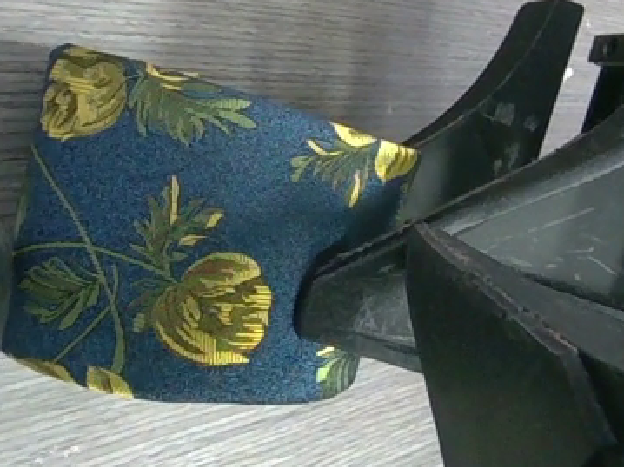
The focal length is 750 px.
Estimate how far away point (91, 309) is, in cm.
14.7
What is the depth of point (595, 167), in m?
0.15
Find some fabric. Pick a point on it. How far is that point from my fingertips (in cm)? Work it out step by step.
Where the fingertips would meet: at (206, 239), depth ~ 14.9 cm
Fabric: at (195, 188), depth ~ 14.7 cm
Forward = object depth - fingertip depth = 14.7 - 14.9 = -0.2 cm
Right of the fingertips ~ -0.2 cm
Down from the fingertips ~ -1.0 cm
Total distance = sqrt(forward**2 + right**2 + down**2) = sqrt((-0.2)**2 + (-0.2)**2 + (-1.0)**2) = 1.0 cm
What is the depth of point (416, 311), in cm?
14.1
